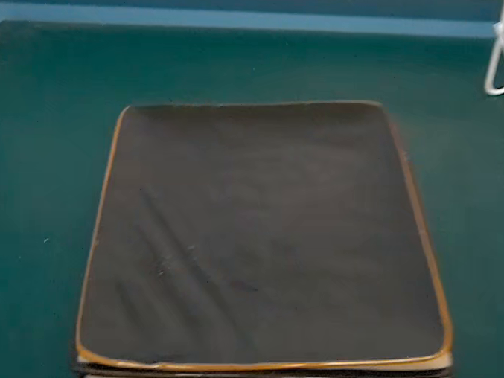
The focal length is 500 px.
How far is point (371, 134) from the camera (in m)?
0.343
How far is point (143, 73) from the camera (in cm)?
46.0
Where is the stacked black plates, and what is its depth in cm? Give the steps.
Pixel: (263, 235)
Endpoints: (90, 251), (430, 243)
Span in the image = sqrt((430 - 90)**2 + (251 - 243)**2) = 340 px
Real span ~ 19.6 cm
Distance = focal length * real span / span in the image = 500 * 19.6 / 340 = 28.8 cm
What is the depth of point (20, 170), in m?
0.383
